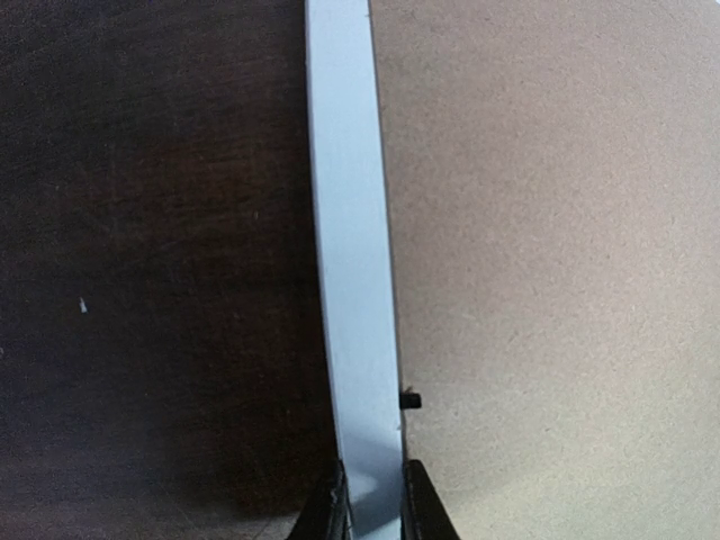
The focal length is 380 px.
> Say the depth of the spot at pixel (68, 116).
7.8 cm.
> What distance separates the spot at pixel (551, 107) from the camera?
10.4 cm.
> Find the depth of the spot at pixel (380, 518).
8.6 cm.
